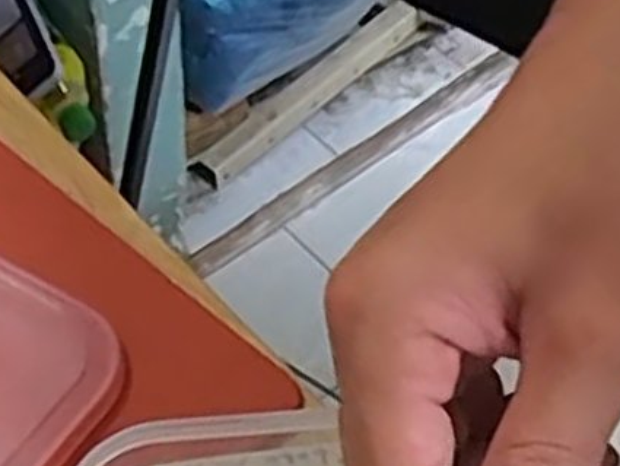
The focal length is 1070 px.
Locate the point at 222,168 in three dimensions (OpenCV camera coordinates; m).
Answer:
(-0.109, -0.078, 1.336)

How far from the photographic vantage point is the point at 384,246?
235mm

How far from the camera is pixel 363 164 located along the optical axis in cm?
143.0

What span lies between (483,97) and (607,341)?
134.9 cm

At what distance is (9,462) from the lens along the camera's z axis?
35.9 cm

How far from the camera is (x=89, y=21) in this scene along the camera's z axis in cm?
96.7

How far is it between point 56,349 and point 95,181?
0.317ft

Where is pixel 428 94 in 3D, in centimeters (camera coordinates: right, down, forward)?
(15.6, -18.2, 148.0)

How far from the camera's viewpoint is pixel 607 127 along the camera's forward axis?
0.778 feet

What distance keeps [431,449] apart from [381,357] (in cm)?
2.4

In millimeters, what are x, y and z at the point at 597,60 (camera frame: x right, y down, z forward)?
(63, -37, 246)

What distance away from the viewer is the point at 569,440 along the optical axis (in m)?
0.228

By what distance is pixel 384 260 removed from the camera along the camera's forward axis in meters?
0.233

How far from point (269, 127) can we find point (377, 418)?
3.763 ft

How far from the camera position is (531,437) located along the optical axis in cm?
23.0

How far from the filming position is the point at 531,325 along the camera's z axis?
0.234 meters

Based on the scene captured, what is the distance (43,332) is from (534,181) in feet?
0.740

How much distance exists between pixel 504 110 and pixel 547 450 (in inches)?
3.05
